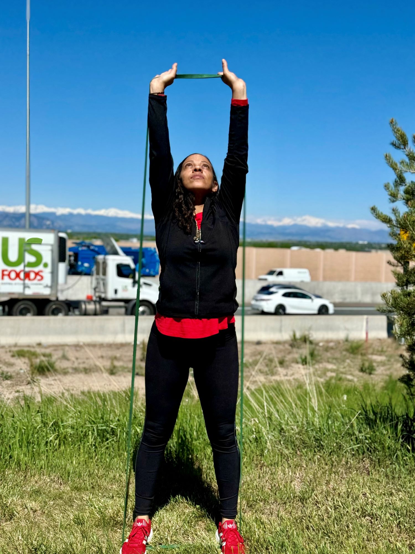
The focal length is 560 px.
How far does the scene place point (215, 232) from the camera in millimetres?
2885

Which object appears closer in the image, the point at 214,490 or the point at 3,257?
the point at 214,490

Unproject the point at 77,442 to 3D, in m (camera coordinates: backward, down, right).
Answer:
(-4.20, 1.23, -0.97)

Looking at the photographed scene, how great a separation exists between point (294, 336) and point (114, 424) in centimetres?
1020

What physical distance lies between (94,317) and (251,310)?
14646mm

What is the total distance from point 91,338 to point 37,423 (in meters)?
9.39

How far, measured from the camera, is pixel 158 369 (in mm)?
2934

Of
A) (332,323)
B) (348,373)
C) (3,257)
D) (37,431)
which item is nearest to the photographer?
(37,431)

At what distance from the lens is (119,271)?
72.2 ft

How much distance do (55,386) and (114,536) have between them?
3.69 metres

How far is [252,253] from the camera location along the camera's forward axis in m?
49.3

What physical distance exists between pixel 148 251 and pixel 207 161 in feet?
85.5

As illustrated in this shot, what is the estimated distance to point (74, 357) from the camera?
11.6 metres

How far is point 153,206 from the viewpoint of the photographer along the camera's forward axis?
300 centimetres

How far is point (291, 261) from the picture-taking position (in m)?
53.2

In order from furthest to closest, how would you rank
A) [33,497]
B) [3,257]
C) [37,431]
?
1. [3,257]
2. [37,431]
3. [33,497]

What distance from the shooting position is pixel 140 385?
321 inches

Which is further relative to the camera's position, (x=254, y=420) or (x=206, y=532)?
(x=254, y=420)

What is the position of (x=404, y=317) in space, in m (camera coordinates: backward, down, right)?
(-4.13, 0.30, 1.45)

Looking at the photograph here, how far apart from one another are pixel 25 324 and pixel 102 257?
31.2 feet

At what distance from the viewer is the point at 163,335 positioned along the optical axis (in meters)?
2.90

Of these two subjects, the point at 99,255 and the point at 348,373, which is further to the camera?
the point at 99,255

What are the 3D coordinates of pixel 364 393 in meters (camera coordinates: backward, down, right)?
(-6.36, 1.31, 1.77)
